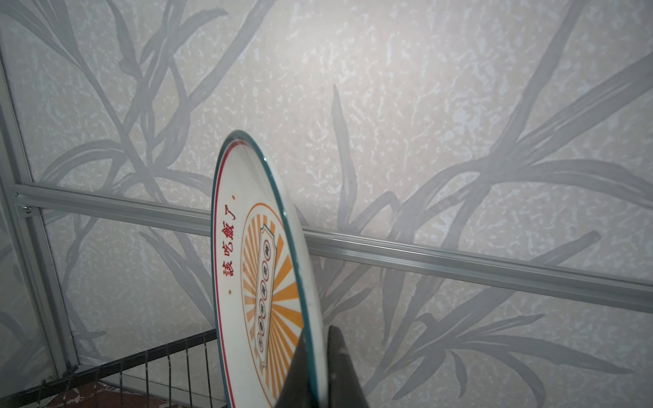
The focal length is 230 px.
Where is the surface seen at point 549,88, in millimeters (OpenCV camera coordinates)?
(282, -133, 280)

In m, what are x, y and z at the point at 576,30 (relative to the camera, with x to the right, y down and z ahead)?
(0.295, -0.186, 0.262)

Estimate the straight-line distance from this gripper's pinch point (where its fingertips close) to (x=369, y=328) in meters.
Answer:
0.363

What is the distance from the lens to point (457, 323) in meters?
0.382

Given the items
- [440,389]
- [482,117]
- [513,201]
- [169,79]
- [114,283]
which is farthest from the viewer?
[114,283]

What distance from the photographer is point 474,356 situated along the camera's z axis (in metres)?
0.392

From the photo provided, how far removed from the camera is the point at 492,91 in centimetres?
29.0

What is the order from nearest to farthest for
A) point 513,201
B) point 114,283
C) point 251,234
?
point 251,234, point 513,201, point 114,283

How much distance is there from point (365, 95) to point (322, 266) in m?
0.257

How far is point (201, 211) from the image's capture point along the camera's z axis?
377mm

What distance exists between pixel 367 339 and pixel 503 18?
473 mm

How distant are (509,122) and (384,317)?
32.7 cm

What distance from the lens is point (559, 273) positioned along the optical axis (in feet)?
0.988

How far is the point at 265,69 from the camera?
32.5 cm

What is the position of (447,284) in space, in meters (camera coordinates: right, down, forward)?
(0.206, 0.118, 0.367)

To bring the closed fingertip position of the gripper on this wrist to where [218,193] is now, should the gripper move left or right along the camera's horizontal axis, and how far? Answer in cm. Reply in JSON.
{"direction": "left", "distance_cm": 8.5}

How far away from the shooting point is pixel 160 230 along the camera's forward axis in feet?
1.385

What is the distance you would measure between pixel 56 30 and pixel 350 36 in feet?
1.480

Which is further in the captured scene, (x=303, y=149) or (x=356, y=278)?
(x=356, y=278)

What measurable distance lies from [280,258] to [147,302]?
1.642ft

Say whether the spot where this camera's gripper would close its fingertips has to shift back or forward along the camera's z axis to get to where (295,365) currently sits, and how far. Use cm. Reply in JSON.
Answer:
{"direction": "back", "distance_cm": 2.3}

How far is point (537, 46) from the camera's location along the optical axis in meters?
0.271

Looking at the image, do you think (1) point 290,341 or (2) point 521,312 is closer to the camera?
(1) point 290,341

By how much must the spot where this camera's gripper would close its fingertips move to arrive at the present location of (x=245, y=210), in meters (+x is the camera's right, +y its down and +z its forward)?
(-0.057, -0.047, 0.079)

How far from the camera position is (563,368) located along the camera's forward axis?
0.370 metres

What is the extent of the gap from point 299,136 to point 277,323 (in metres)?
0.258

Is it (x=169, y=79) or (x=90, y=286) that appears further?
(x=90, y=286)
